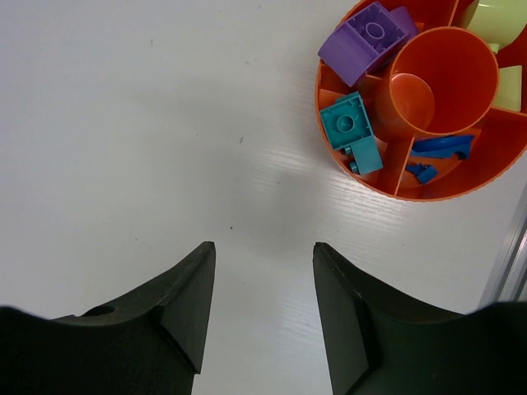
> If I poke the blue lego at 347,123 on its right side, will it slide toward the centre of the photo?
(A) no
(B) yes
(B)
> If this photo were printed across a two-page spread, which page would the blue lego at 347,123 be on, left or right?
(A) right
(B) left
(A)
